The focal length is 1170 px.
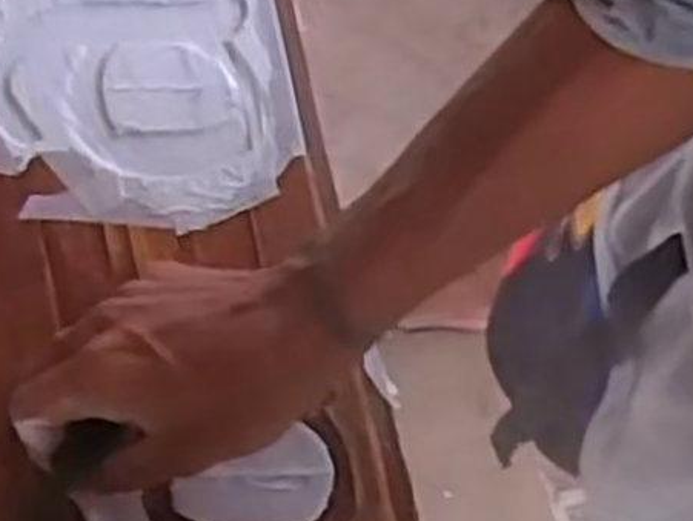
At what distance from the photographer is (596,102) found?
386 millimetres

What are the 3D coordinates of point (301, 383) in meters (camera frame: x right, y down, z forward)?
(-0.016, 0.044, 0.424)

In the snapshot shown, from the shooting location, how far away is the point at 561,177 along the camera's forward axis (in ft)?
1.320

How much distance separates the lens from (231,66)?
1.809ft

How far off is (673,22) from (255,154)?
0.734ft

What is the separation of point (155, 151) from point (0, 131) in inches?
2.84

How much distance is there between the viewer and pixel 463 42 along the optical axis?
1503mm

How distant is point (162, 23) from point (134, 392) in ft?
0.692

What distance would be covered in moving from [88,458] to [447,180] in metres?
0.179

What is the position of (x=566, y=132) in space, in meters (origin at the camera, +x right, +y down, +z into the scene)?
(0.072, -0.042, 0.393)

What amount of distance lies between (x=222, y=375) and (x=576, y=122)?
0.150 metres

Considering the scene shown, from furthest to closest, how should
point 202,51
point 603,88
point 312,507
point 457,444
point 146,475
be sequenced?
1. point 457,444
2. point 202,51
3. point 312,507
4. point 146,475
5. point 603,88

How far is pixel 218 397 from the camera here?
1.374ft

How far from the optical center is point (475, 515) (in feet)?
4.352

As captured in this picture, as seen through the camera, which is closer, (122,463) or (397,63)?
(122,463)

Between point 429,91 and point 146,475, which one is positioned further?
point 429,91

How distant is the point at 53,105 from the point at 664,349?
291 millimetres

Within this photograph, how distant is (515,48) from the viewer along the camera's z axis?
0.402 m

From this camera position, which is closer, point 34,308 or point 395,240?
point 395,240

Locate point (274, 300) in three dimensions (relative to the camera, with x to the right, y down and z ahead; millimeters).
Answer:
(-26, 14, 423)

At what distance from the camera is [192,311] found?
1.410 feet

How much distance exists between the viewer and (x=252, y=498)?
48.4 cm

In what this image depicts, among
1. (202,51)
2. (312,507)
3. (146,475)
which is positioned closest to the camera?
(146,475)
